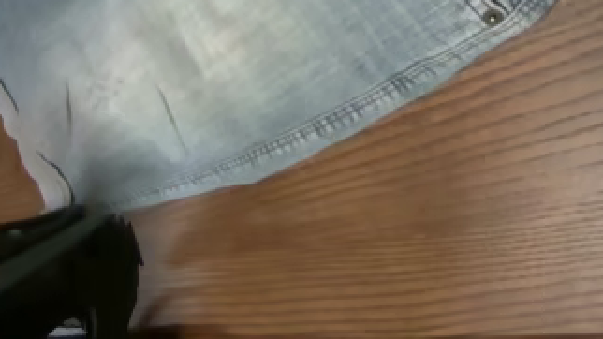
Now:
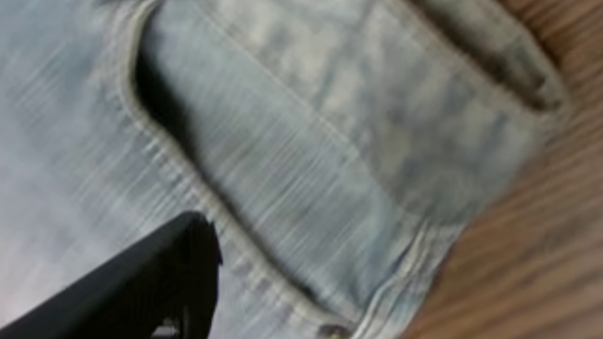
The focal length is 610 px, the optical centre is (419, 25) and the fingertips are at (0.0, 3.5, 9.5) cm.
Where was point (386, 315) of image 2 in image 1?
[526, 13]
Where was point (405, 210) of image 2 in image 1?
out of view
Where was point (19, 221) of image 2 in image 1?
out of view
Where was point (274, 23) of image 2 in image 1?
out of view
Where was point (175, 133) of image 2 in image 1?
out of view
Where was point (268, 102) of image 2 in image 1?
out of view
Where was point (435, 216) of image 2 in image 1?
out of view
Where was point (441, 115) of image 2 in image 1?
out of view
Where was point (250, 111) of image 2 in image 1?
out of view
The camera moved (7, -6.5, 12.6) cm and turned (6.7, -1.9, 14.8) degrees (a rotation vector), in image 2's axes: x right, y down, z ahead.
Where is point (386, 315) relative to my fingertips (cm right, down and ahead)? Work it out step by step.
In image 1: (526, 13)
Lens distortion: small
With the camera's turn undone = (526, 13) rotated by (-6.7, 1.9, -14.8) degrees = (550, 54)
Disparity in y = 54 - 315 = -261 px
Pixels from centre = 54 - 25 = 29 px
Depth = (focal length * move down - pixels from centre * move ahead) / disparity = (610 * (-6.5) - 29 * 12.6) / (-261) = (-3965 - 365.4) / (-261) = -4330.4 / (-261) = 16.6 cm
Right of the camera = (x - centre x) * depth / focal length = (386 - 419) * 16.6 / 610 = -0.9 cm
Down from the camera = (y - centre y) * depth / focal length = (315 - 25) * 16.6 / 610 = 7.9 cm
Offset = (right, down, depth) - fingertips = (-0.9, 7.9, 16.6) - (0.0, 3.5, 9.5) = (-0.9, 4.4, 7.1) cm
Would closing now pinch that exact spot? no
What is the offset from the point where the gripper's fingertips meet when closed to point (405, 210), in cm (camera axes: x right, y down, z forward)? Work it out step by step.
In image 1: out of view, so can't triangulate
Depth by eye ~ 14.6 cm
Right of the camera = (x - centre x) * depth / focal length = (405 - 419) * 14.6 / 610 = -0.3 cm
Down from the camera = (y - centre y) * depth / focal length = (210 - 25) * 14.6 / 610 = 4.4 cm
Offset = (right, down, depth) - fingertips = (-0.3, 4.4, 14.6) - (0.0, 3.5, 9.5) = (-0.3, 0.9, 5.1) cm
Would closing now pinch that exact spot? no
